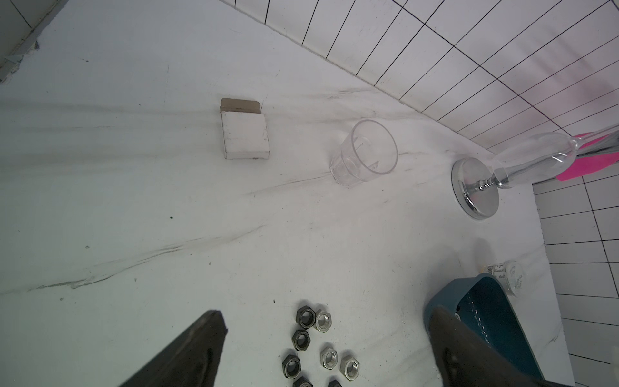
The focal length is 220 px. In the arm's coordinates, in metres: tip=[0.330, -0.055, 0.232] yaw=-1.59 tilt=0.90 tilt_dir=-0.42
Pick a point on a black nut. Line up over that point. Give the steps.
Black nut: at (306, 315)
Spot straight below the gripper: (243, 289)
Gap right in the picture ≈ 0.088 m
Gap up in the picture ≈ -0.032 m
Picture right, in the arm's axes = (cos(yaw), sin(yaw)) = (cos(-1.59), sin(-1.59)) = (-0.019, -1.000)
Picture up, in the arm's axes = (-sin(yaw), cos(yaw)) = (1.000, -0.019)
Move = gap right × picture right + gap up × picture up = 0.088 × (-0.019, -1.000) + (-0.032) × (1.000, -0.019) = (-0.034, -0.087) m
New position = tip + move = (0.330, -0.055) + (-0.034, -0.087) = (0.296, -0.142) m
Length of the move = √((-0.034)² + (-0.087)²) = 0.093 m
Already lined up (within 0.02 m)? 0.093 ≥ 0.02, so no
